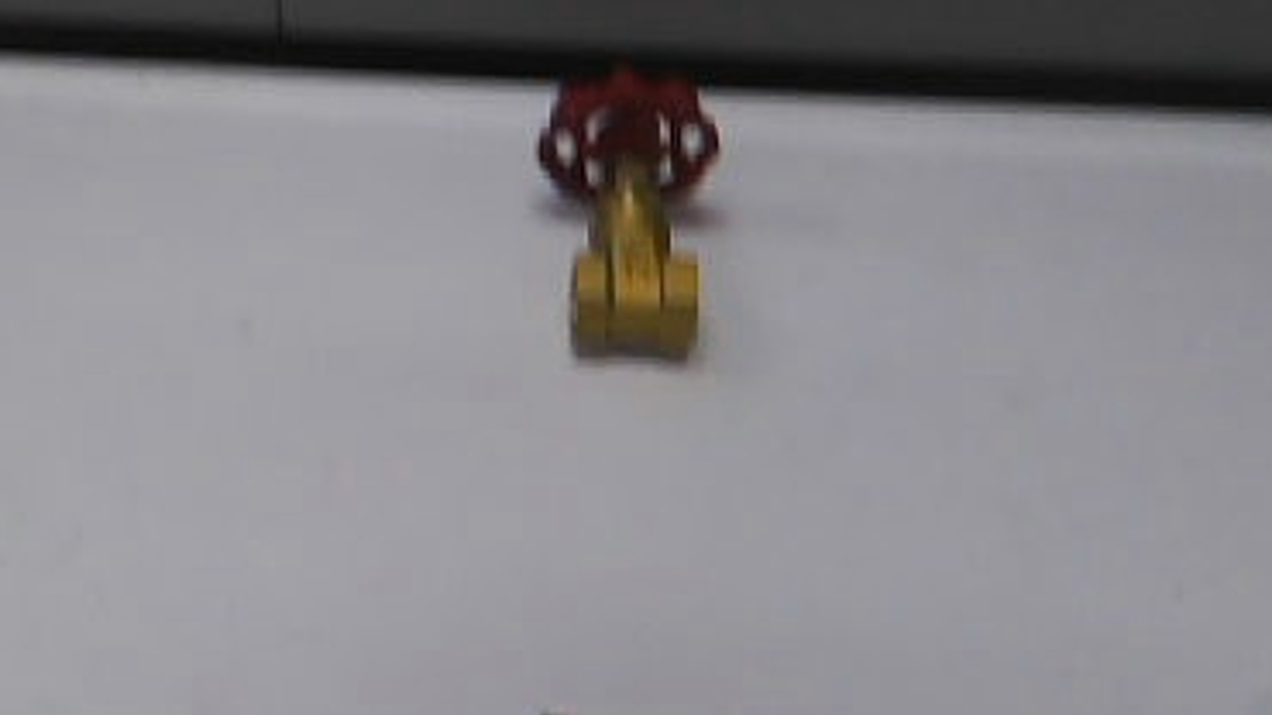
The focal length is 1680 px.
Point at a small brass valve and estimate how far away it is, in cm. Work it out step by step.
Location: (634, 139)
Edges: (613, 351), (634, 73)
Size in the image = sqrt((634 - 613)^2 + (351 - 73)^2) = 279 px
Actual size: about 7.9 cm
Distance = focal length * actual size / size in the image = 1680 * 7.9 / 279 = 47.6 cm
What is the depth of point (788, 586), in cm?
41.6
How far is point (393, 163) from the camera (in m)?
0.520
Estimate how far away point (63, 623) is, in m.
0.396
